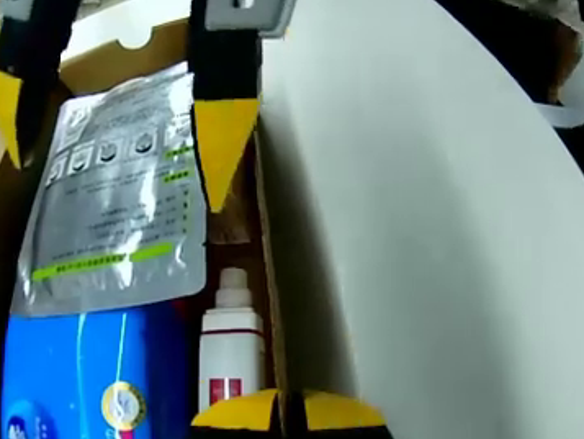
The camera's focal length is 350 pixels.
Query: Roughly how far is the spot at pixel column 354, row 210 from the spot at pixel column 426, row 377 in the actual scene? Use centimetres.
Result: roughly 11.1 centimetres
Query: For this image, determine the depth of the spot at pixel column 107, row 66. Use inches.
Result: roughly 8.6 inches
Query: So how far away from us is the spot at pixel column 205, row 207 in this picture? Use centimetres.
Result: roughly 14.5 centimetres
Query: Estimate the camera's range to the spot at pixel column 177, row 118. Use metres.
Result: roughly 0.180 metres
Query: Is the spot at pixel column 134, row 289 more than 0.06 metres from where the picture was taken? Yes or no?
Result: yes
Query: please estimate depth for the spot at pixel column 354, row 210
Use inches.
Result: roughly 8.6 inches
